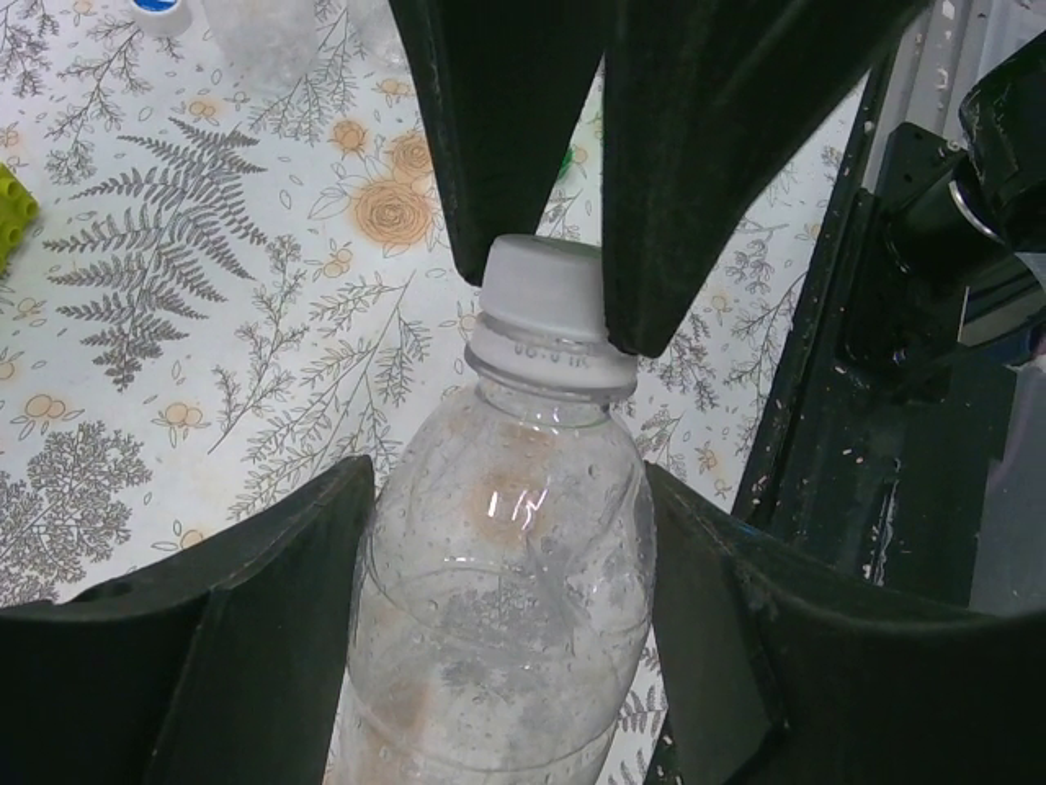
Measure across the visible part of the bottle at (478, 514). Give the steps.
Real span ≈ 5.2 cm
Edges: (377, 504), (652, 532)
Span in the image = √((652 - 377)² + (532 - 504)²) = 276 px
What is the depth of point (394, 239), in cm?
35.0
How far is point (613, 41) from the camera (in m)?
0.07
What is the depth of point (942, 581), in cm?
34.4
